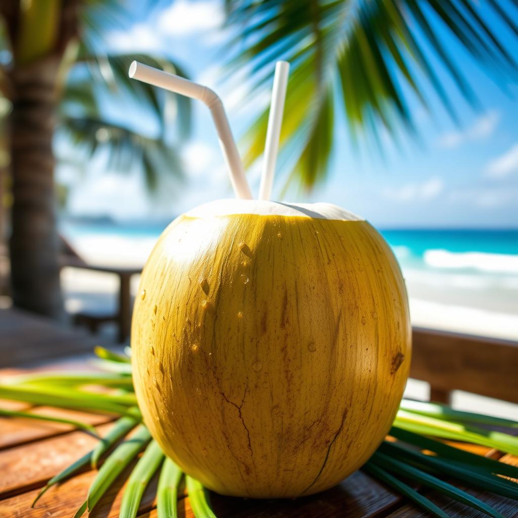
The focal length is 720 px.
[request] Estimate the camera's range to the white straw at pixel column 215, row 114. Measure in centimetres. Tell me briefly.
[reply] Its depth is about 49.2 centimetres.
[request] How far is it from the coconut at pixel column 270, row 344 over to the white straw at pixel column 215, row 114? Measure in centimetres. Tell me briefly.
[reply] Just about 16.9 centimetres.
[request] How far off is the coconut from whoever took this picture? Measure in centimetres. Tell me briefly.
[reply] Its depth is about 42.2 centimetres.
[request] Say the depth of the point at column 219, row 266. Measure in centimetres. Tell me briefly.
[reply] Approximately 43.6 centimetres.
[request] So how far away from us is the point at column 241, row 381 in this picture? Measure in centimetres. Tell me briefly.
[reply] 42.5 centimetres or so.
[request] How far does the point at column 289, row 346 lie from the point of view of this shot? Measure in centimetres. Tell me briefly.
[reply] It's 42.3 centimetres away.
